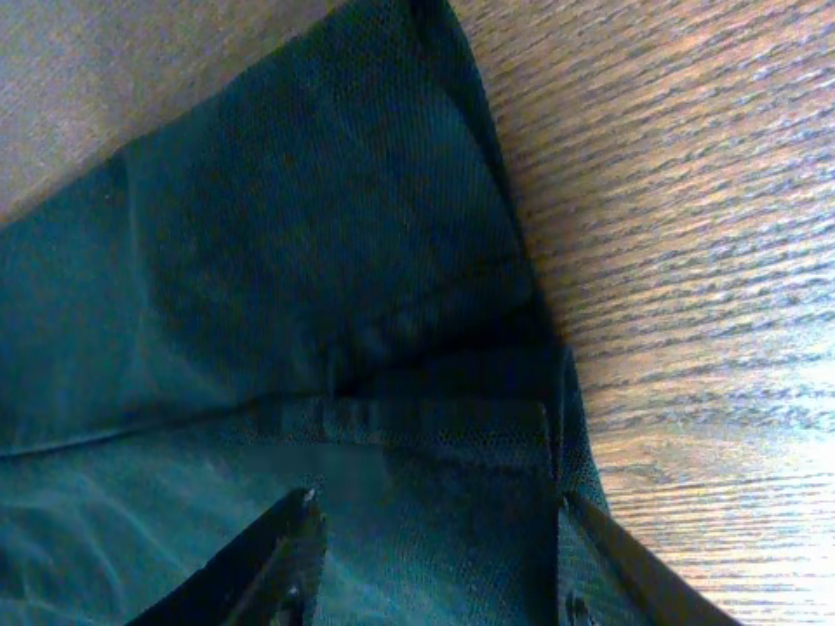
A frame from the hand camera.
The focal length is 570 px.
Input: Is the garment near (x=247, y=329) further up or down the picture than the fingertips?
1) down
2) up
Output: 2
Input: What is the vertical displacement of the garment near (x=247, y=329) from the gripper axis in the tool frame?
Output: Up by 1.3 cm
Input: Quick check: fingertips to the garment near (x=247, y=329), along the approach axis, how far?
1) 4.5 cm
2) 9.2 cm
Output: 1
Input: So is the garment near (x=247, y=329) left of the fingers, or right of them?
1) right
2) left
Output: 2
